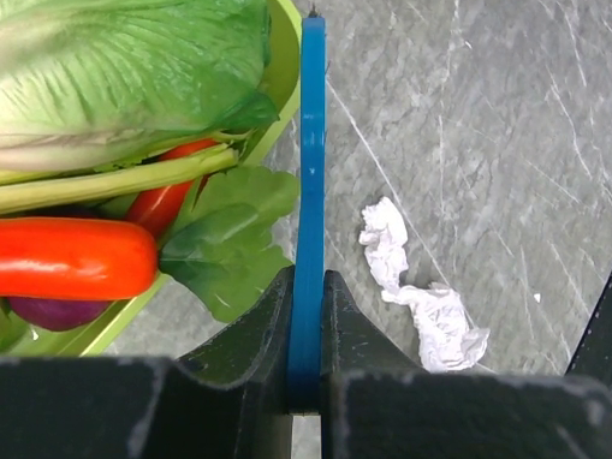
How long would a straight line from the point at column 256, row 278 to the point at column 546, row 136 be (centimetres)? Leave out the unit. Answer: 35.6
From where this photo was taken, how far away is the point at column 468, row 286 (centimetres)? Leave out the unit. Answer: 44.1
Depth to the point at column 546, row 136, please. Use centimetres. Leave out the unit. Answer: 47.9
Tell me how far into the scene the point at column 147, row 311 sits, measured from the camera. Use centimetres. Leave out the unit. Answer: 35.9
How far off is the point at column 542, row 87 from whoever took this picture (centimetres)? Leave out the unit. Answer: 48.1
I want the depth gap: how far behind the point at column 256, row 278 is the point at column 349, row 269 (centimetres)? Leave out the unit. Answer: 9.7
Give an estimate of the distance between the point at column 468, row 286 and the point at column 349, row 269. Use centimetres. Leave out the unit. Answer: 12.4
